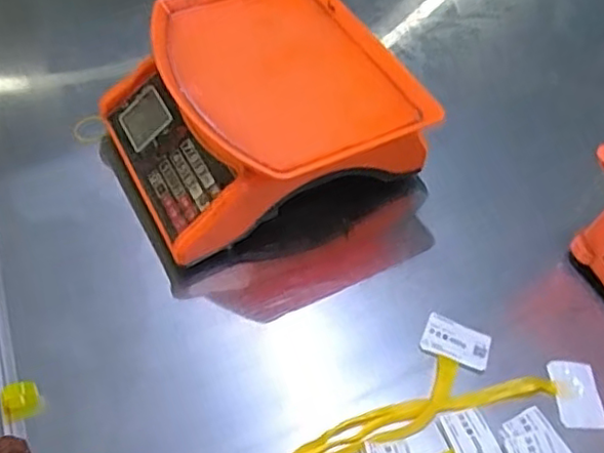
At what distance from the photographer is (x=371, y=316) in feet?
2.103

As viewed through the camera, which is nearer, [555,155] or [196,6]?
[196,6]

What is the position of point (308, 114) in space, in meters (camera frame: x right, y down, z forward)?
(0.006, -0.112, 0.639)

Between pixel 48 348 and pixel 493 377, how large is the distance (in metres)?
0.415

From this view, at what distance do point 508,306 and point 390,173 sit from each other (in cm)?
18.3

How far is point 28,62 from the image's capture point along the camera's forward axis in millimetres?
1028

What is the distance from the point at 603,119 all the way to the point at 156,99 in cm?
56.0

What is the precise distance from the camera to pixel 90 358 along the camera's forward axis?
0.583 metres

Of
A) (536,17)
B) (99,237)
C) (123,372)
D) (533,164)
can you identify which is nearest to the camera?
(123,372)

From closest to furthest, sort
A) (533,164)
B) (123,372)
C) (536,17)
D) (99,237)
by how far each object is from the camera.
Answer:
(123,372) < (99,237) < (533,164) < (536,17)

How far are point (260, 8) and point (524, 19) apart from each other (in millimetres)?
429

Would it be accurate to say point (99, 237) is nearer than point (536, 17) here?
Yes

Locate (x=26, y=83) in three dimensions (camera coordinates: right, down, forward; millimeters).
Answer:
(-473, -245, 1080)

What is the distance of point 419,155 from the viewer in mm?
701

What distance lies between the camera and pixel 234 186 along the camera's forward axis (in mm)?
592

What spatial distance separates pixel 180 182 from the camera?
0.642 metres

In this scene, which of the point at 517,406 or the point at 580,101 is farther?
the point at 580,101

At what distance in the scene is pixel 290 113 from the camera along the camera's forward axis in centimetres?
64.0

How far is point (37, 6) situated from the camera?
3.298ft

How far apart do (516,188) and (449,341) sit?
239mm

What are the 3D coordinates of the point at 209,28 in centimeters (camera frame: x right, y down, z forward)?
(-9.9, -21.2, 68.3)

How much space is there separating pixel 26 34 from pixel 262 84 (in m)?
0.560

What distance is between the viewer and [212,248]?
619mm
